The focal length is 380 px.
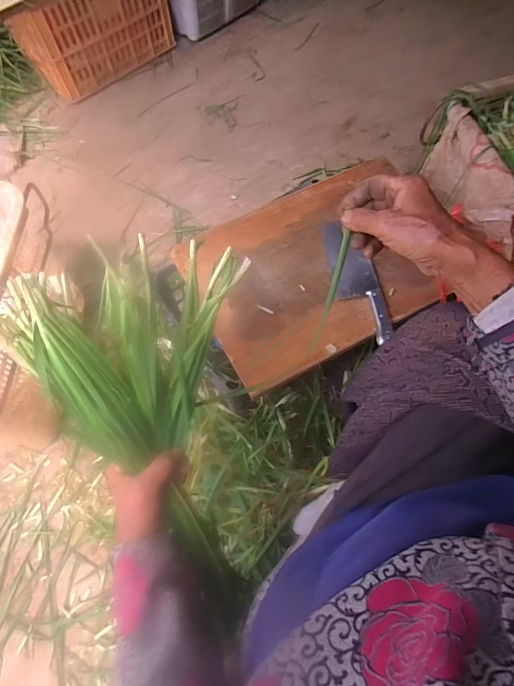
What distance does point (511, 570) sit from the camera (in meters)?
0.237

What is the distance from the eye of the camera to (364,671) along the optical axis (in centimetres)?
21.8

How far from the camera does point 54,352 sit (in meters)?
0.371

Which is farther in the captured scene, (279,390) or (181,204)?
(181,204)

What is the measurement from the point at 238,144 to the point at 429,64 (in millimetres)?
845

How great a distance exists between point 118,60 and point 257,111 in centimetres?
60.5

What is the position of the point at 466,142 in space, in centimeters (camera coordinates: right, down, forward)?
(42.2, -40.3, 77.5)

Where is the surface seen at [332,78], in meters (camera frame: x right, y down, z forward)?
(0.282, -0.990, 1.444)

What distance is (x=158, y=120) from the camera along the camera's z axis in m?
1.407

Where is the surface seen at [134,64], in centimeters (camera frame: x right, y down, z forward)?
(-48.8, -110.8, 153.1)

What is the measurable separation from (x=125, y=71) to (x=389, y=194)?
5.324 ft

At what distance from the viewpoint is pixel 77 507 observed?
0.846 meters

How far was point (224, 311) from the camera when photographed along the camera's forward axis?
27.50 inches

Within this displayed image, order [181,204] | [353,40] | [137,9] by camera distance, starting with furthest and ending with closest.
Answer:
1. [353,40]
2. [137,9]
3. [181,204]

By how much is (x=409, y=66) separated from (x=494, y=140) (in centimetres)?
101.1

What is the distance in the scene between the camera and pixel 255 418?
767mm

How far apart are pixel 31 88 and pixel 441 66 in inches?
63.20

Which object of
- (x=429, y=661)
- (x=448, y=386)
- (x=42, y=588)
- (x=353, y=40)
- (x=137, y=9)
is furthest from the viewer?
(x=353, y=40)

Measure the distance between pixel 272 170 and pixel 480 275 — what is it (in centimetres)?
111.9

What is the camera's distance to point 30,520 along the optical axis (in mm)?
849

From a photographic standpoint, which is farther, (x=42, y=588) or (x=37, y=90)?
(x=37, y=90)

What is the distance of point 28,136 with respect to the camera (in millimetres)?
1400

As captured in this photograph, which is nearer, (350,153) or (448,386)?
(448,386)
